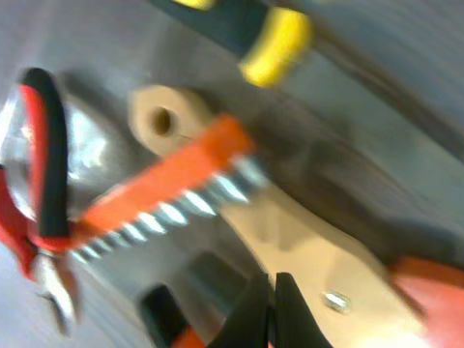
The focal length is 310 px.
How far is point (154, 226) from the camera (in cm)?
11.1
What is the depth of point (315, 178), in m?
0.12
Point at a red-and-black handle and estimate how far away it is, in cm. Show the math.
Pixel: (48, 231)
Edge pixels: (40, 69), (52, 250)
Size in pixels = sqrt((52 - 40)**2 + (250 - 69)**2) = 181 px
True size ~ 7.7 cm
Distance = focal length * true size / size in pixels = 310 * 7.7 / 181 = 13.2 cm
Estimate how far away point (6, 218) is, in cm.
14.6
